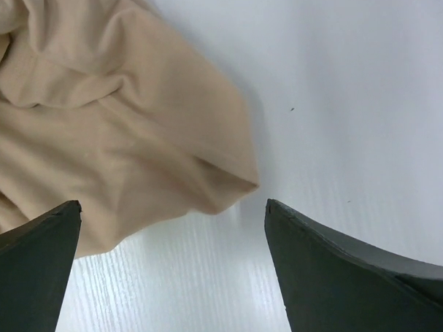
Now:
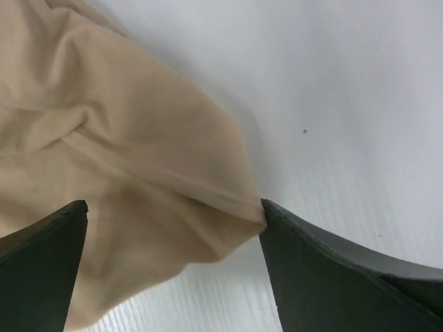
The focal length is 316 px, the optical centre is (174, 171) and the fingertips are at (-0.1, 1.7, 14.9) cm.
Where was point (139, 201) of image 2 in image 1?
[157, 157]
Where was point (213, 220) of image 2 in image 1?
[216, 180]
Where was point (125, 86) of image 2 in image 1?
[157, 62]
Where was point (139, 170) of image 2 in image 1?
[159, 133]
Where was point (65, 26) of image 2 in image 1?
[116, 6]
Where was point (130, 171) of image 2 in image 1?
[152, 133]
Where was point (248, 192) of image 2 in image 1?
[248, 158]
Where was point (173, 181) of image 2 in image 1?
[186, 144]
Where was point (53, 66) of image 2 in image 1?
[103, 37]
